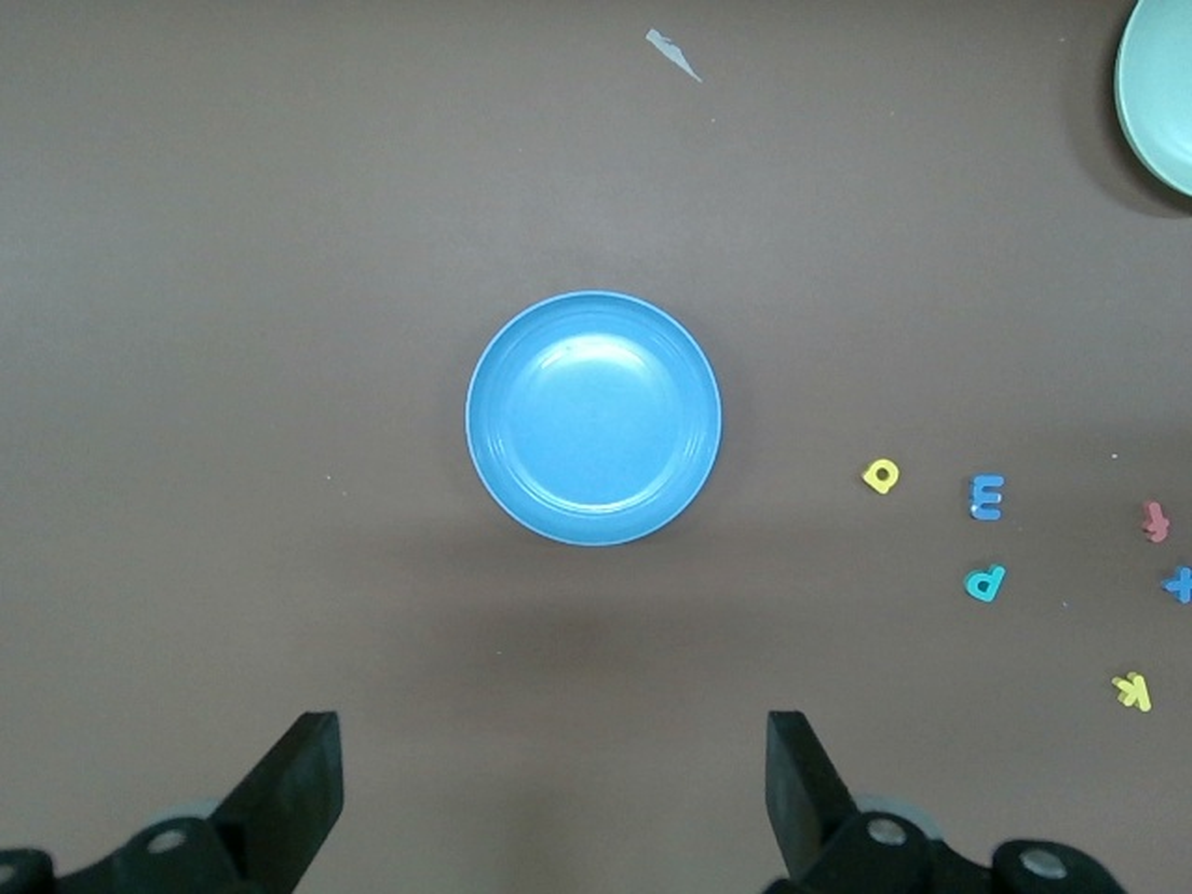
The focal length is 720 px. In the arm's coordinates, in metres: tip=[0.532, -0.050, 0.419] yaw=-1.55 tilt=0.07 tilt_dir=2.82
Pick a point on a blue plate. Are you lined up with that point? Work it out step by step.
Blue plate: at (593, 419)
Going straight down, the gripper lands at: (601, 452)
Gap right in the image: about -0.005 m
Gap up in the image: about 0.026 m
Image right, in the arm's axes = (cos(yaw), sin(yaw)) = (cos(-1.55), sin(-1.55)) = (0.021, -1.000)
Image up, in the arm's axes = (-sin(yaw), cos(yaw)) = (1.000, 0.021)
Move = gap right * image right + gap up * image up = -0.005 * (0.021, -1.000) + 0.026 * (1.000, 0.021) = (0.026, 0.006) m
Target = tip + move = (0.532, -0.050) + (0.026, 0.006) = (0.558, -0.044) m
Length of the move = sqrt(0.026^2 + 0.006^2) = 0.027 m
Lined up (within 0.02 m)? 0.027 >= 0.02, so no
